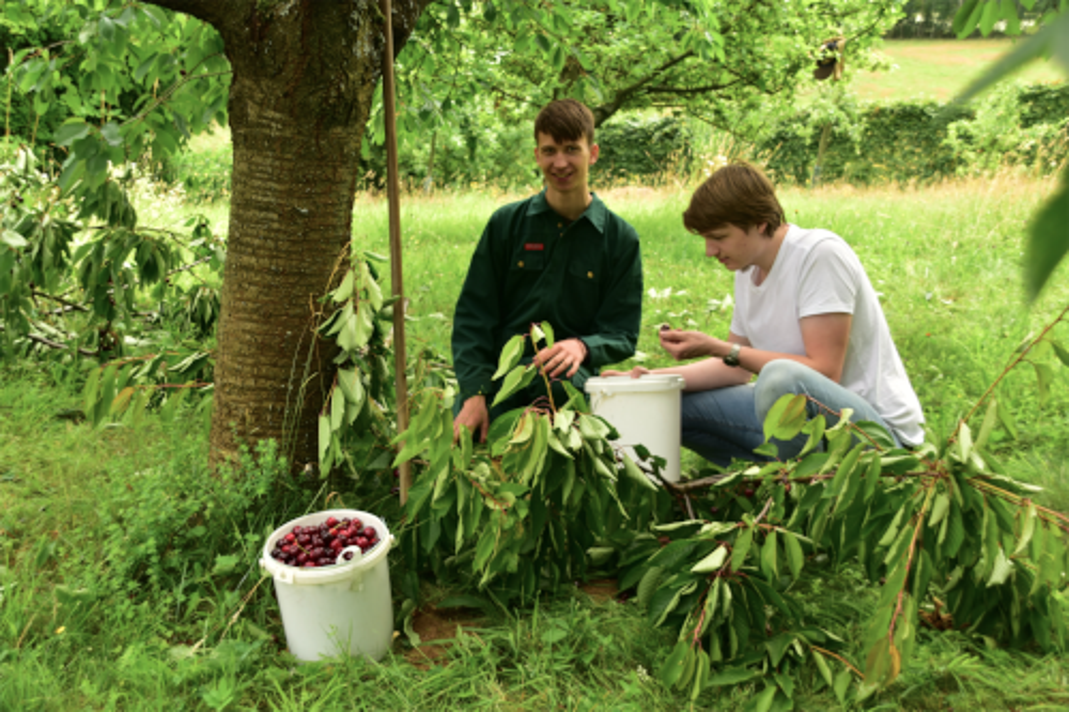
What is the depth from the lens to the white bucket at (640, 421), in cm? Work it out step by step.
Edges: (668, 373), (668, 481)
Real size across the view ≈ 31.8 cm
Size in the image = 481 - 373 = 108 px
Focal length ≈ 730 px
Distance from the camera = focal length * real size / size in the image = 730 * 31.8 / 108 = 214.9 cm
